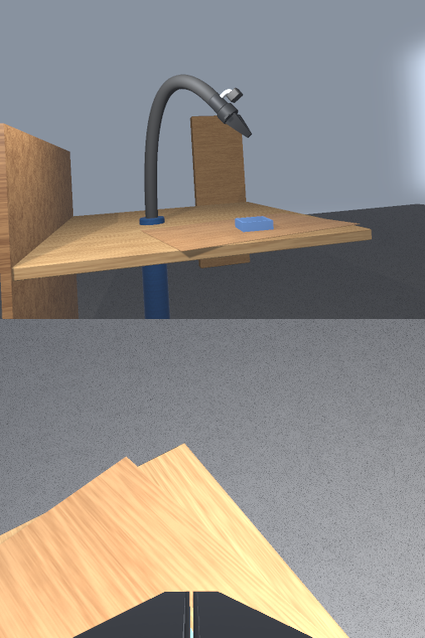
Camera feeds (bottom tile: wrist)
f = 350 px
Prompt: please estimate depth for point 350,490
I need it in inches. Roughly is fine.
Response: 48 inches.

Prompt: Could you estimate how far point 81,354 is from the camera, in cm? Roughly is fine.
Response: 164 centimeters.

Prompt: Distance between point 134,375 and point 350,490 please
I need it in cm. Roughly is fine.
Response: 101 centimeters.

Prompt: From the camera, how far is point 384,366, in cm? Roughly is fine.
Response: 161 centimeters.

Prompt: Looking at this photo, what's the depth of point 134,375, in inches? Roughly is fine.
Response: 61 inches.

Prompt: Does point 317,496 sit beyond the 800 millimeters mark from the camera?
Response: Yes.

